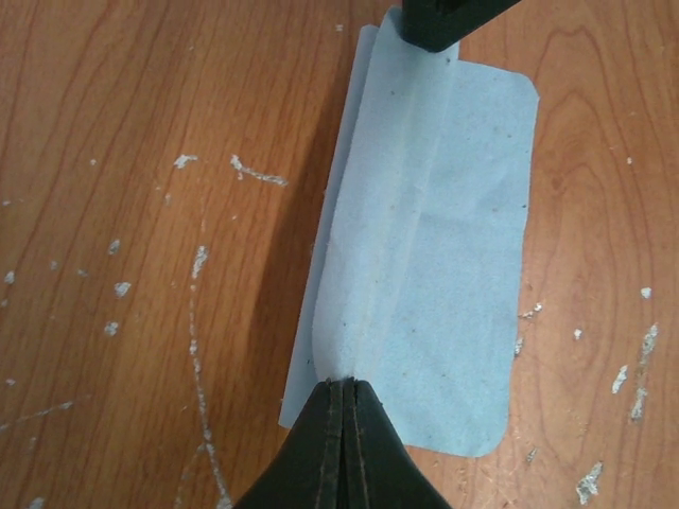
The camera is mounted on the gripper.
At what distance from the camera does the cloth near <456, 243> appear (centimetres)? Maybe 13.8 cm.
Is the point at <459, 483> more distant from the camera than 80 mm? yes
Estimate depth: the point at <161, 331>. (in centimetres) Estimated at 12.6 cm.
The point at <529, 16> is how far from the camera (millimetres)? Somewhere near 160 mm.
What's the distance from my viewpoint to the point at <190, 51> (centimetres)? That's 14.5 cm.
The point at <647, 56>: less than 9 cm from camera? no
